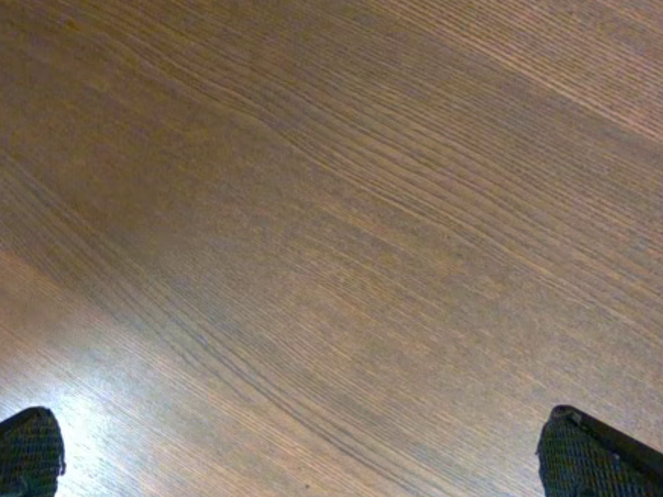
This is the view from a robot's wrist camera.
<question>Depth estimate for point x=122, y=465, please.</question>
<answer>Approximately 36.4 cm.</answer>
<question>How far is point x=216, y=408 from where the picture was taken?</question>
<answer>The depth is 35.1 cm.</answer>
<question>i need the depth for point x=584, y=459</question>
<answer>Approximately 8.2 cm.</answer>
<question>Checking: how far is point x=603, y=112 from my camera right now?</question>
<answer>Approximately 30.9 cm.</answer>
<question>How far is point x=138, y=34 from where the picture was taken?</question>
<answer>Point x=138, y=34 sits about 35.5 cm away.</answer>
<question>Report the depth value at point x=158, y=475.</question>
<answer>Looks like 36.0 cm.</answer>
